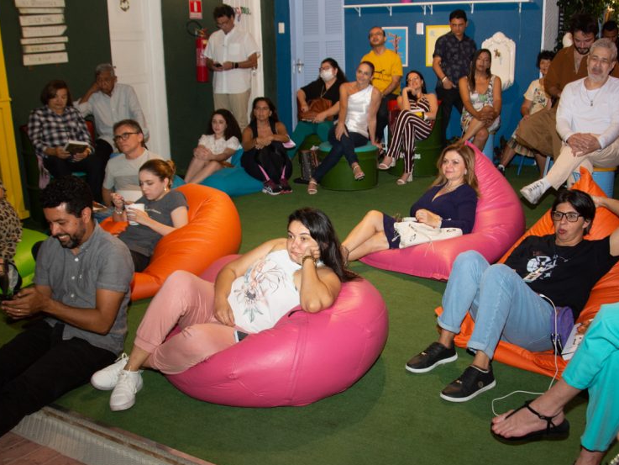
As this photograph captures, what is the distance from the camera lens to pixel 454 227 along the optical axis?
449cm

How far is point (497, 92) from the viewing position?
7351 millimetres

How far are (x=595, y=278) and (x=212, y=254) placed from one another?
2.27m

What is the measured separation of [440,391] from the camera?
3134mm

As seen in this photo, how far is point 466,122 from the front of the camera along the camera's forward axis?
751cm

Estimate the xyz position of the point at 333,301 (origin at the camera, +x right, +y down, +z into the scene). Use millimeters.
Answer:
(109, 305, 3010)

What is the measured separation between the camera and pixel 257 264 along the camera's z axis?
10.2 feet

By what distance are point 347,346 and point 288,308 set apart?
31cm

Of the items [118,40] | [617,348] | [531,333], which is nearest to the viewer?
[617,348]

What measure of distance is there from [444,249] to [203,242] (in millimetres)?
1538

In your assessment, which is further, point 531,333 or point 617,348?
point 531,333

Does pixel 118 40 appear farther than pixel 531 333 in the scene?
Yes

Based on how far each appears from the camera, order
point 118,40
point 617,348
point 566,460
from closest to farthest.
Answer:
1. point 617,348
2. point 566,460
3. point 118,40

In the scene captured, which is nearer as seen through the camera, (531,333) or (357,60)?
(531,333)

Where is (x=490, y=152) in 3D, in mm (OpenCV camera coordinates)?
(2045, -904, 7579)

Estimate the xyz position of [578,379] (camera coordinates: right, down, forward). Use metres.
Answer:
(0.89, 0.49, 2.22)

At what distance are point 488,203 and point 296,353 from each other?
2328mm

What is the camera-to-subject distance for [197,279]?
3127mm

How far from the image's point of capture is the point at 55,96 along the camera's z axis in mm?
5867

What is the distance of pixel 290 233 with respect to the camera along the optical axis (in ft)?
9.88

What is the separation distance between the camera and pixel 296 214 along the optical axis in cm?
301

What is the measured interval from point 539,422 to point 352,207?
411 cm

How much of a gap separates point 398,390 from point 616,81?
2959 mm
